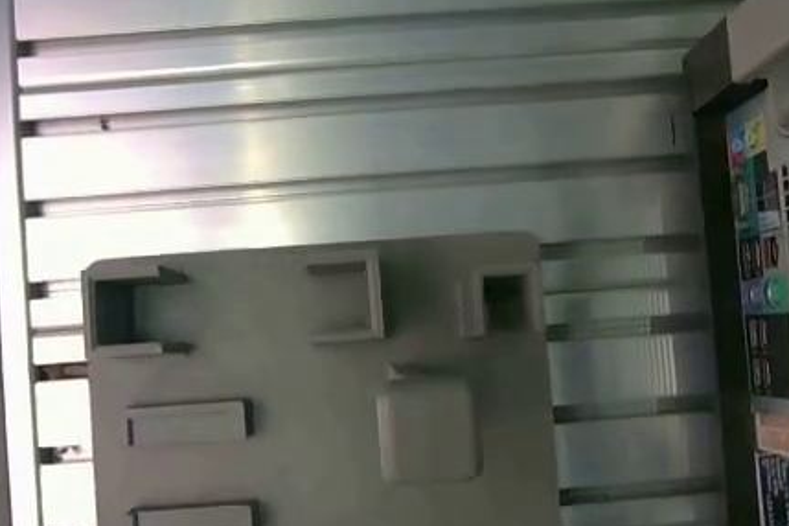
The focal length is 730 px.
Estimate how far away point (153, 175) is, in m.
0.354
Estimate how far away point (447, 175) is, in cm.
35.7
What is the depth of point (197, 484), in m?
0.340
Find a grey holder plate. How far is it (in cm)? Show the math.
Position in the image: (284, 484)
Edge pixels: (97, 478), (554, 448)
Size in the image = sqrt((554 - 97)^2 + (478 - 448)^2) = 458 px
Physical size ≈ 21.6 cm
Depth = focal length * physical size / size in the image = 730 * 21.6 / 458 = 34.4 cm
